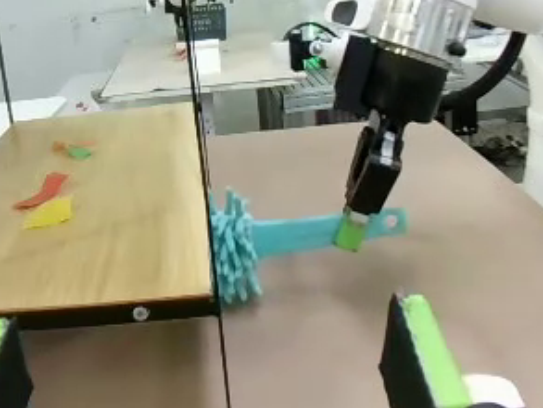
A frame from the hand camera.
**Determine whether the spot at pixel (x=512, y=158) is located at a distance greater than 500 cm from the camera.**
no

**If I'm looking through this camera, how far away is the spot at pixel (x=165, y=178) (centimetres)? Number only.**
48.1

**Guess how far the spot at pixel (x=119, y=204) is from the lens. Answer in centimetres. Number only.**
43.6

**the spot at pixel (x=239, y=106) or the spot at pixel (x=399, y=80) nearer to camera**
spot at pixel (x=399, y=80)

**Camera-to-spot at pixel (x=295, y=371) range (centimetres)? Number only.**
52.5

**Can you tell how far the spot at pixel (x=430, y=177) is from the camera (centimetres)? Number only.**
88.7

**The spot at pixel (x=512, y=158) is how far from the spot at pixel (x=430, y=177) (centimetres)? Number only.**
249.7

